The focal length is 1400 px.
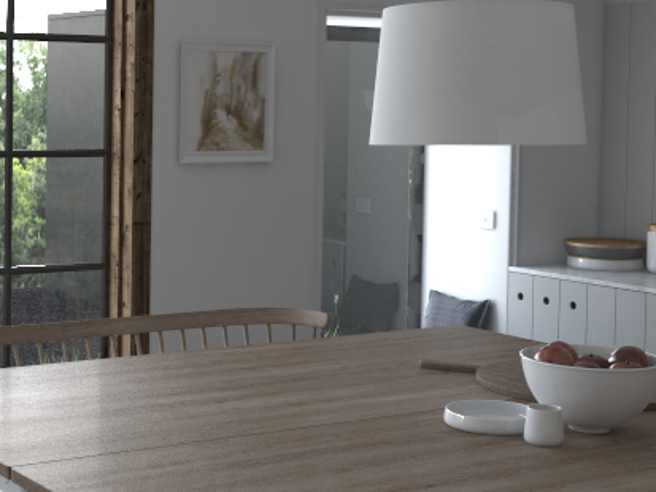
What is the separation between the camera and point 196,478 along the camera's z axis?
8.95 ft

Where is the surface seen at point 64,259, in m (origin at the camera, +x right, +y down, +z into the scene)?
(-0.99, 0.05, 5.23)

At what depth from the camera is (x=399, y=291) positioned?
22.4ft

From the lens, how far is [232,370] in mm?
3813

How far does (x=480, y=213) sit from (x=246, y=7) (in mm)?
1682

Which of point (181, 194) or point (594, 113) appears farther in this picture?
point (594, 113)

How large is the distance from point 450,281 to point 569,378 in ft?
11.8

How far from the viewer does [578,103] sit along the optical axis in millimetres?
2922

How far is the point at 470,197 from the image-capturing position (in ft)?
21.7

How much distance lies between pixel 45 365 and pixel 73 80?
5.55ft

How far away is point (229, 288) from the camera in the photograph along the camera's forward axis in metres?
5.52

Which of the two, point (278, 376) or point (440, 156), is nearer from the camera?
point (278, 376)

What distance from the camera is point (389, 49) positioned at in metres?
2.92

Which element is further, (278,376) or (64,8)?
(64,8)

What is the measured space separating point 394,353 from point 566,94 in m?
1.45

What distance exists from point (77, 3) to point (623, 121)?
2.72 meters

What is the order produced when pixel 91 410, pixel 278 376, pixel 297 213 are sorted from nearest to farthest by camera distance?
pixel 91 410 < pixel 278 376 < pixel 297 213

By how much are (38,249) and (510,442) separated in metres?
2.54

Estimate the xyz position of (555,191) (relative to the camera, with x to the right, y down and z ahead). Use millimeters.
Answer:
(1027, -255, 6560)

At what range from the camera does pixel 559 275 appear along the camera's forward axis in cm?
618

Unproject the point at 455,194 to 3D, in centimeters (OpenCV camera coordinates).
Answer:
(59, -25, 669)

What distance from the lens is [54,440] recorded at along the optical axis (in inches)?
117

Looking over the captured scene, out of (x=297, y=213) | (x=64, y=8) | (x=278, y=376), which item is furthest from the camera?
(x=297, y=213)
